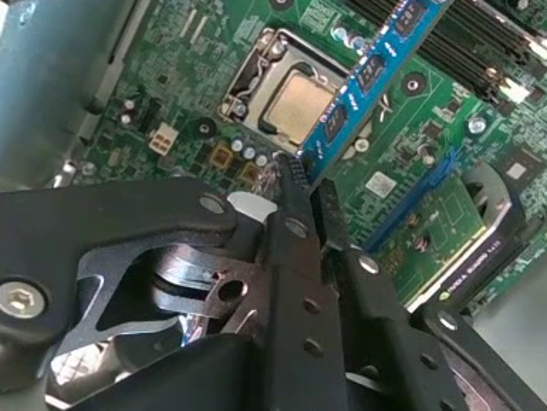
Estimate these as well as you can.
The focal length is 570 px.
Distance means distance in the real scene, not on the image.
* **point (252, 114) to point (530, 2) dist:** 0.135 meters
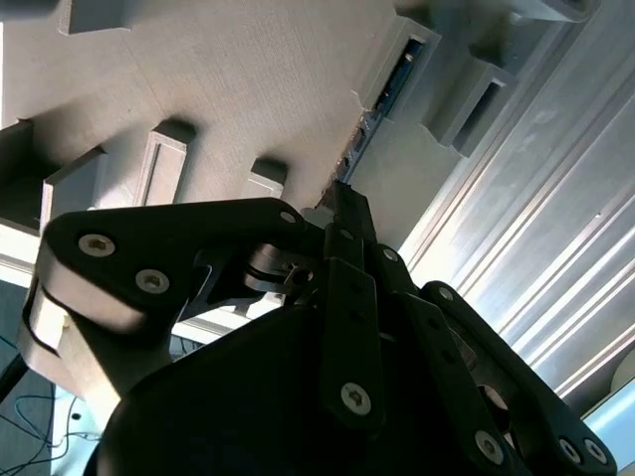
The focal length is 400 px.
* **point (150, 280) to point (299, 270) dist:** 0.045 meters
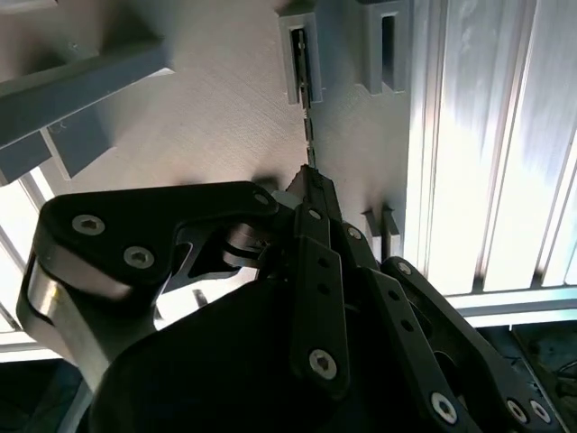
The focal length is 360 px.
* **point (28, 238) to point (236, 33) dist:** 0.195 meters
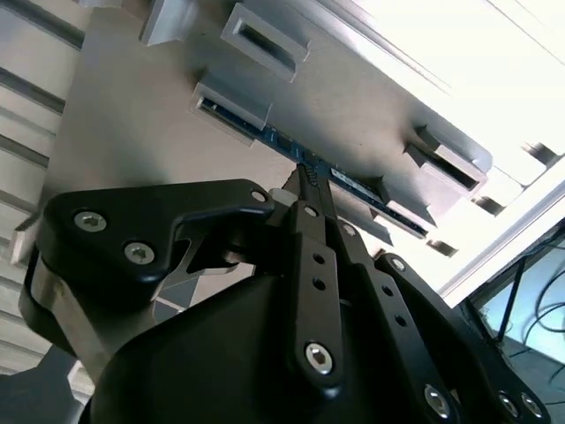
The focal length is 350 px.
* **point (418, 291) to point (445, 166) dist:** 0.089 meters
